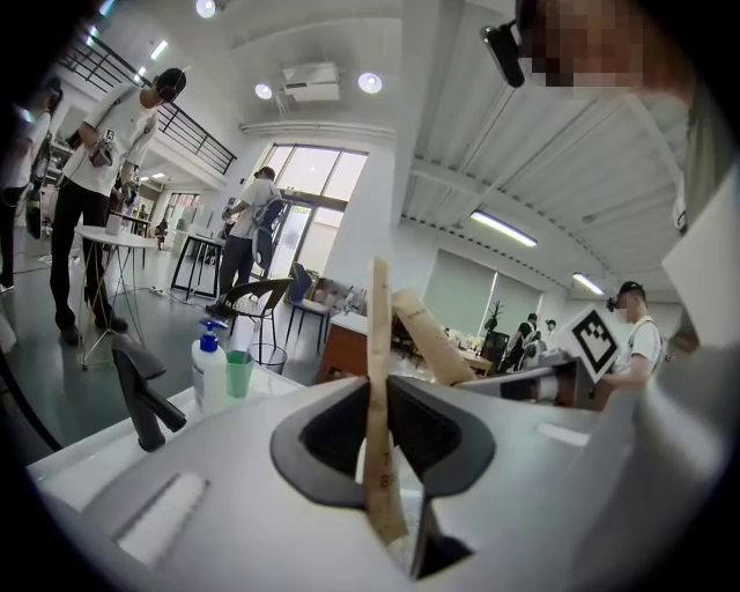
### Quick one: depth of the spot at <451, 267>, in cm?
405.1

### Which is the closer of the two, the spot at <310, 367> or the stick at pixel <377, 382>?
stick at pixel <377, 382>

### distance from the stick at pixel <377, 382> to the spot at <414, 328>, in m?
0.102

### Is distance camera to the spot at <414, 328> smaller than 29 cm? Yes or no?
Yes

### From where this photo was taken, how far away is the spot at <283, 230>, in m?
4.410

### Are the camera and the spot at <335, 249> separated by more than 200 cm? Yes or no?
Yes

